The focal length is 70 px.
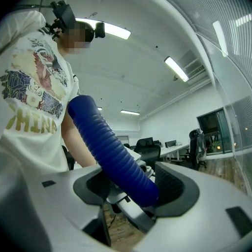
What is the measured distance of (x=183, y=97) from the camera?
2956 millimetres

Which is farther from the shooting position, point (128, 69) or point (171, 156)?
point (171, 156)

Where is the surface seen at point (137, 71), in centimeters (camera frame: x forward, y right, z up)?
(251.2, 41.0, 214.7)

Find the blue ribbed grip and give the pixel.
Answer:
(115, 152)

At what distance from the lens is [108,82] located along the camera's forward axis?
296.3 cm

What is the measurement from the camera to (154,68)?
7.662 feet

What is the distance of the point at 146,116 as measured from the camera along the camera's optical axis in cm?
509.5

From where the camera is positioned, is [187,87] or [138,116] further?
[138,116]

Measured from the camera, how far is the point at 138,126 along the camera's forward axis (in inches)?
239.30

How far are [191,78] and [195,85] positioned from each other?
0.388 metres

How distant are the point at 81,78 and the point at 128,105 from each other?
3037 mm

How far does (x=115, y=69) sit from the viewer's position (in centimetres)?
241.4

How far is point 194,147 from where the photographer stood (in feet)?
3.710

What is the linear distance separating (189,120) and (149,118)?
8.873ft

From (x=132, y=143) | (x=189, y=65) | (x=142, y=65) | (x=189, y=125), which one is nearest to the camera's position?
(x=189, y=65)

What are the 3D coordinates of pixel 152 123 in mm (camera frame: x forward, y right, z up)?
(4822, 1784, 186)

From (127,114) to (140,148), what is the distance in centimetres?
467.4

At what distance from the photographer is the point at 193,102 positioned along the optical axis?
2.525 m
